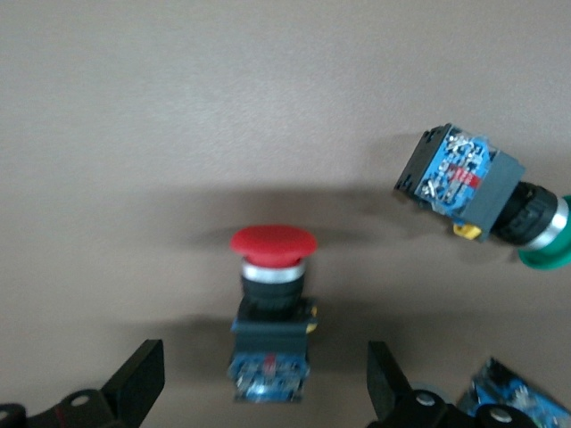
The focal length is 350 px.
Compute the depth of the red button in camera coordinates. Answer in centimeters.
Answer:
around 15.3 cm
